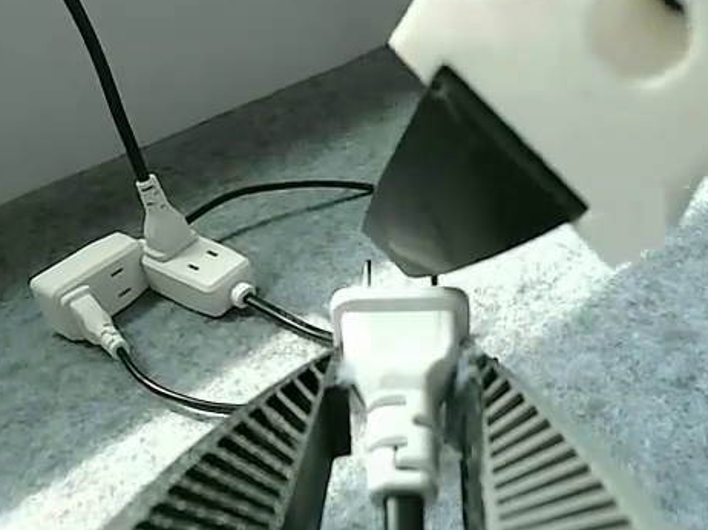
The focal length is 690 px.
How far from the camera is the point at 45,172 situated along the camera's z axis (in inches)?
17.92

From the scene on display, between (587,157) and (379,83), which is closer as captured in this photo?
(587,157)

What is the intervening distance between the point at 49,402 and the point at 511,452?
0.265 meters

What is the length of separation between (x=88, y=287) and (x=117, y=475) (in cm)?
9.6

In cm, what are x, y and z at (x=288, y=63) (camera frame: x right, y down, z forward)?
(-4.9, -15.3, 52.8)

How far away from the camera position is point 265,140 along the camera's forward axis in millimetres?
516

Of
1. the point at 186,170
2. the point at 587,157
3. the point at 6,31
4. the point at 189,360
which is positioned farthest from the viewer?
the point at 186,170

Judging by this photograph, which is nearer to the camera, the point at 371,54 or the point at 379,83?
the point at 379,83

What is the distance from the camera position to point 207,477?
94 millimetres

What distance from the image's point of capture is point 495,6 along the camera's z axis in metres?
0.077

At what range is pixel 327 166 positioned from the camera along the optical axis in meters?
0.468

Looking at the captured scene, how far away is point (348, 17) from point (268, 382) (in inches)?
13.61

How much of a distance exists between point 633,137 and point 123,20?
1.421 ft

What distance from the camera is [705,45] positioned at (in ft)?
0.220

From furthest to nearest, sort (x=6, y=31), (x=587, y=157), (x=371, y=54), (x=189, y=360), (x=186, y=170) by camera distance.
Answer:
(x=371, y=54) > (x=186, y=170) > (x=6, y=31) > (x=189, y=360) > (x=587, y=157)

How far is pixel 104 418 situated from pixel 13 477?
38mm

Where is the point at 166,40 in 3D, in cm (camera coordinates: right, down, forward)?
(-12.4, -14.9, 46.7)

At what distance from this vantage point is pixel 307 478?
0.341 ft

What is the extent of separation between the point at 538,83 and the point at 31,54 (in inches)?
16.45

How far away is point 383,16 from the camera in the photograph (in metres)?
0.563

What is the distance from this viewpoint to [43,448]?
0.943 ft

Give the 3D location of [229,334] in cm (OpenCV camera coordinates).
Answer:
(-5.9, 3.3, 33.0)

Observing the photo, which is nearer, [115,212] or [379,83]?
[115,212]
